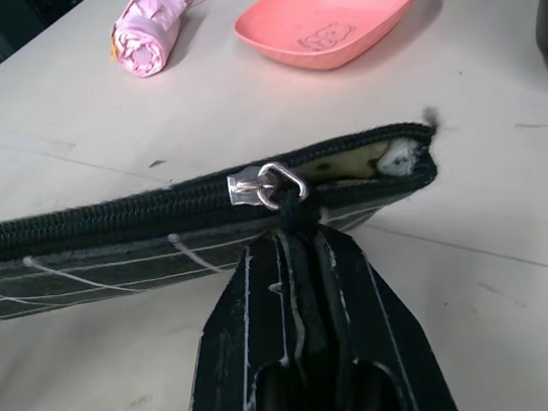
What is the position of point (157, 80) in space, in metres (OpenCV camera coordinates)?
(-0.114, -0.123, 0.382)

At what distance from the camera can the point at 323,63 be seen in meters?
0.294

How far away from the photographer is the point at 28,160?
1.175 feet

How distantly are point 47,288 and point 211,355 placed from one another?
7.1 cm

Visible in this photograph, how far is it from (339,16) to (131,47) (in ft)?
0.641

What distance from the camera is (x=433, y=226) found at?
0.652 feet

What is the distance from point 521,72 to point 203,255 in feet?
0.808

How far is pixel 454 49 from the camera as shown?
0.931 ft

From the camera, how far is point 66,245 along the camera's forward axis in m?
0.085

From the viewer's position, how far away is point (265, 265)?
0.244 feet

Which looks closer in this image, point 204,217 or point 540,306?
point 204,217

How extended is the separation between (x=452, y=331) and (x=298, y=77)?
0.730 feet

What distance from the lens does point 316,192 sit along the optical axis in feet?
0.285

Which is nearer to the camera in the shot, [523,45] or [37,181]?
[523,45]

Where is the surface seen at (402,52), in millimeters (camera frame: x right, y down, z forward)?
(96, -114, 299)

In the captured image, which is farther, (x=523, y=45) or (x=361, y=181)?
(x=523, y=45)

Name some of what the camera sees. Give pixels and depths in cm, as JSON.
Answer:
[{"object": "metal zipper slider", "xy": [268, 184], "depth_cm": 8.3}]

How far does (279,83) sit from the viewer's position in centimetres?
31.9
